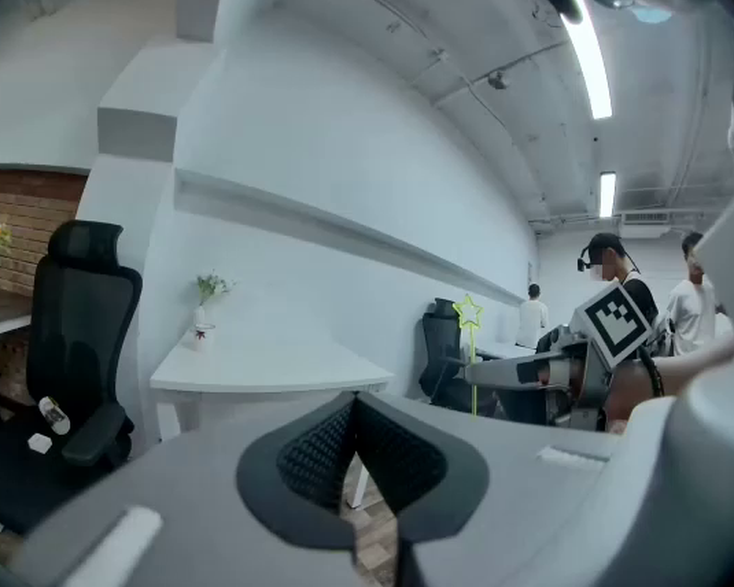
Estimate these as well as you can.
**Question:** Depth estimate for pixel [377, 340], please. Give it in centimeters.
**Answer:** about 147.8 centimeters

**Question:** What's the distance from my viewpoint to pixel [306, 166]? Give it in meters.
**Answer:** about 0.948 meters

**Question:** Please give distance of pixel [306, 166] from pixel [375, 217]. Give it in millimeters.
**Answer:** about 493 millimeters

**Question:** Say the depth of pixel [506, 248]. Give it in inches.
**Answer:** about 104.2 inches

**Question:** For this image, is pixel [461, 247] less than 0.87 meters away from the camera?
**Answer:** no

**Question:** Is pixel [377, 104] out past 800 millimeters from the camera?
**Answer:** yes

